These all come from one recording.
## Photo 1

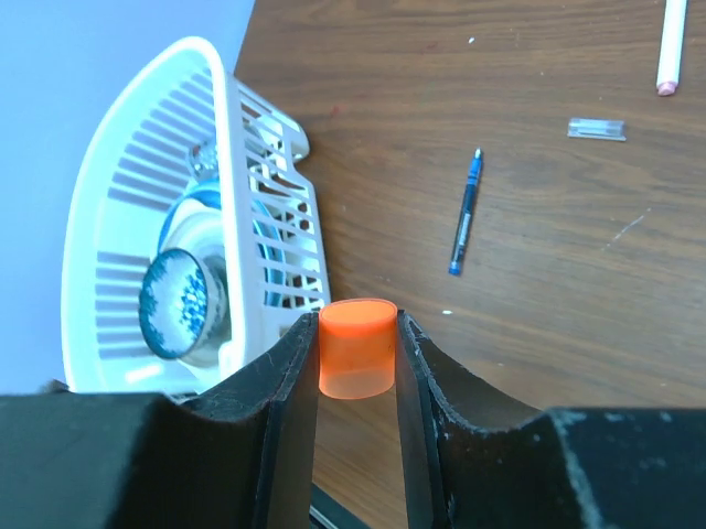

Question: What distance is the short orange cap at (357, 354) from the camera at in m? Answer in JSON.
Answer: {"result_m": 0.137}

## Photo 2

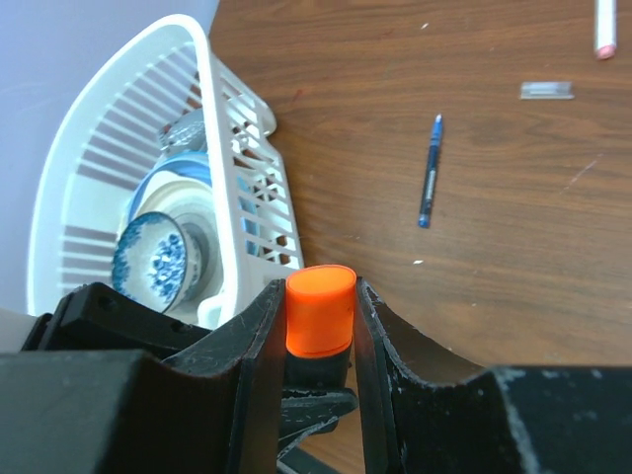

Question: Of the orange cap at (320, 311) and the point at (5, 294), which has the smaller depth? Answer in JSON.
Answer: {"result": "orange cap at (320, 311)"}

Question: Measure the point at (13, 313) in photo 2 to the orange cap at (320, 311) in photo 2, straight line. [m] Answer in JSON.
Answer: {"result_m": 0.118}

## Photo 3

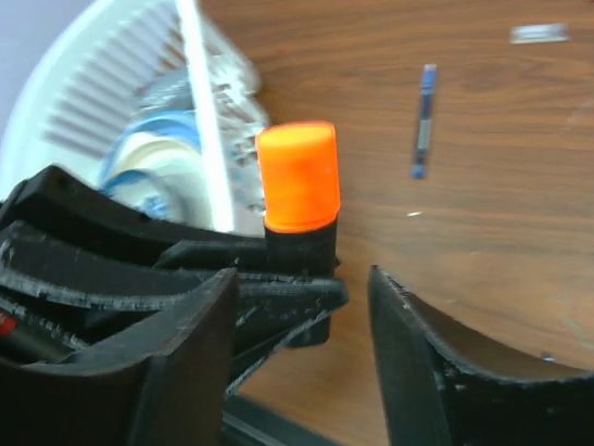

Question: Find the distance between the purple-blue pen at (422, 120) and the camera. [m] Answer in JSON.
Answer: {"result_m": 0.419}

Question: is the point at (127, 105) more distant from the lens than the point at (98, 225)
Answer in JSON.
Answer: {"result": true}

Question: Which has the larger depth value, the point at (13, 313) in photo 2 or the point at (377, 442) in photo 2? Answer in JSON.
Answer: {"result": "point at (13, 313) in photo 2"}

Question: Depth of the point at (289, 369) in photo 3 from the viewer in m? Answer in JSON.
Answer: {"result_m": 0.439}

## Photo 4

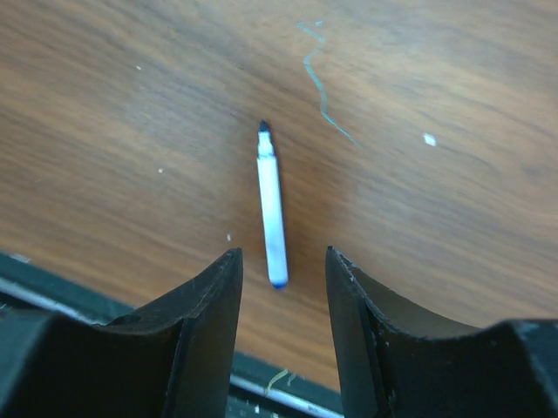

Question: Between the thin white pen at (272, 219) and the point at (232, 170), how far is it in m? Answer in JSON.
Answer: {"result_m": 0.031}

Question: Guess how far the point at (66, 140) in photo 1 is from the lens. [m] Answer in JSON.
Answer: {"result_m": 0.550}

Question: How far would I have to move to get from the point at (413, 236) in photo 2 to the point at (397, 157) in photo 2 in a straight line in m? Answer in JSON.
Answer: {"result_m": 0.092}

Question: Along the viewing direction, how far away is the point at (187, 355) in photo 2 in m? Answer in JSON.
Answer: {"result_m": 0.078}

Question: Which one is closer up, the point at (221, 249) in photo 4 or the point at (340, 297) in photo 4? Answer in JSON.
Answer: {"result": "point at (340, 297) in photo 4"}

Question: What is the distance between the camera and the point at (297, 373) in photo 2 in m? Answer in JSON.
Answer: {"result_m": 0.169}

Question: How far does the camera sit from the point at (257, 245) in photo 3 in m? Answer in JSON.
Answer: {"result_m": 0.178}

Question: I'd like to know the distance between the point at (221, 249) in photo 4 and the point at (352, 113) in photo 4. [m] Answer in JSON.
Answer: {"result_m": 0.098}

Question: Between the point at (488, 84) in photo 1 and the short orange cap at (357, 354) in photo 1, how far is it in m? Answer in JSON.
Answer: {"result_m": 0.367}

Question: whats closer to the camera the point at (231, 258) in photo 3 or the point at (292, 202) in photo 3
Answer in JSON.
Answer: {"result": "point at (292, 202) in photo 3"}

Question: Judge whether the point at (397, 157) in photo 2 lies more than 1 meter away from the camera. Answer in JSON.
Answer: {"result": false}

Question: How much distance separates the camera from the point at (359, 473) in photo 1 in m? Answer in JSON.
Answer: {"result_m": 0.440}

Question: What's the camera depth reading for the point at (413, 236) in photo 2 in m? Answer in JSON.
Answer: {"result_m": 0.399}

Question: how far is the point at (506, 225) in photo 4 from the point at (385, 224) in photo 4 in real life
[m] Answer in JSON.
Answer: {"result_m": 0.062}

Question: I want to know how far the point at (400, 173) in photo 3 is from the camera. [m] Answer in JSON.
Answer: {"result_m": 0.426}

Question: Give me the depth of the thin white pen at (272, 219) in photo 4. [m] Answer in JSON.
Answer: {"result_m": 0.173}

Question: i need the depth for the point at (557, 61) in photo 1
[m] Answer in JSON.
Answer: {"result_m": 0.379}

